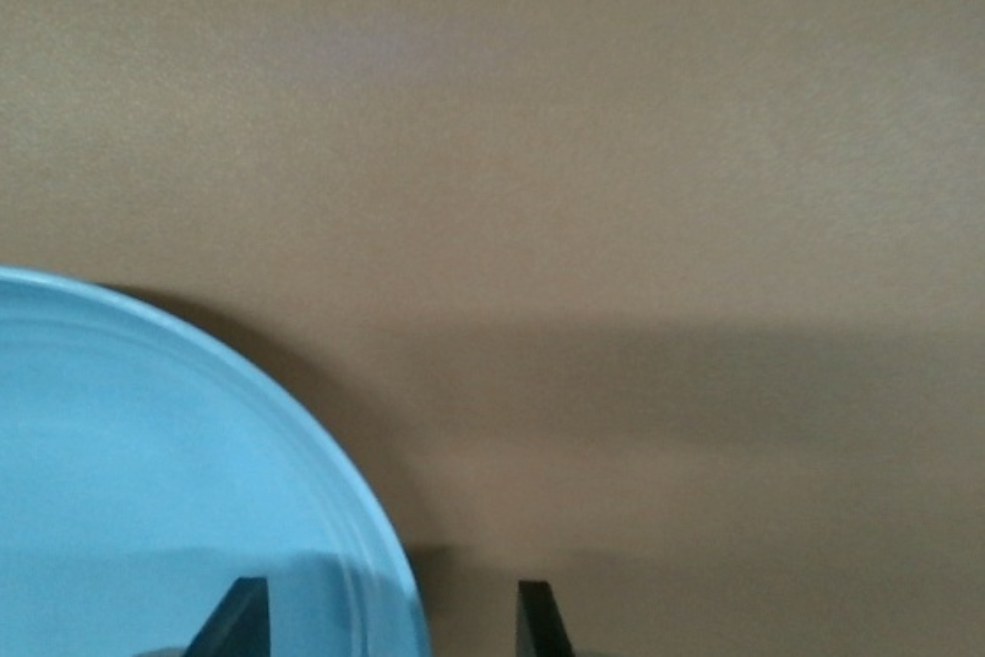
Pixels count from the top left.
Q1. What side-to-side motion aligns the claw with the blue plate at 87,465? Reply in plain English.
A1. Centering the tool tip on the blue plate at 87,465 calls for a sideways translation of 3.1 inches left.

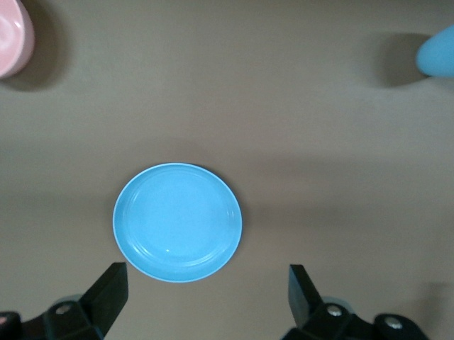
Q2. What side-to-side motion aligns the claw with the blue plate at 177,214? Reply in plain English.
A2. Centering the tool tip on the blue plate at 177,214 calls for a sideways translation of 2.7 inches left.

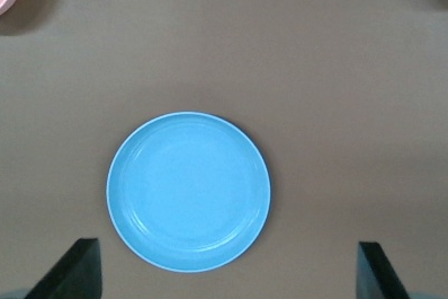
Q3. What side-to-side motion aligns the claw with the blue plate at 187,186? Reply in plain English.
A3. Centering the tool tip on the blue plate at 187,186 calls for a sideways translation of 3.1 inches left.

